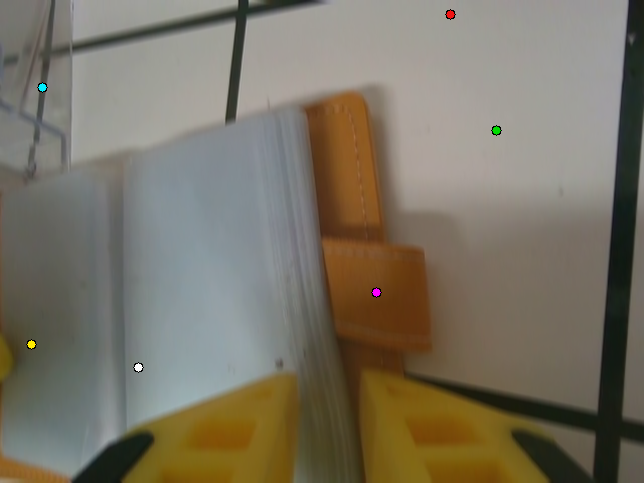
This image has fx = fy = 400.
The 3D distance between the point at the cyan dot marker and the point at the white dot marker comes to 12.8 cm.
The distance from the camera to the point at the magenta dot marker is 8.4 cm.
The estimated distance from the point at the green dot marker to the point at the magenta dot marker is 4.5 cm.
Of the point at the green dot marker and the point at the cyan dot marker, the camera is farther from the point at the cyan dot marker.
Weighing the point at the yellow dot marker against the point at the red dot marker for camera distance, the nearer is the point at the red dot marker.
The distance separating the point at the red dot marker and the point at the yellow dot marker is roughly 15.9 cm.
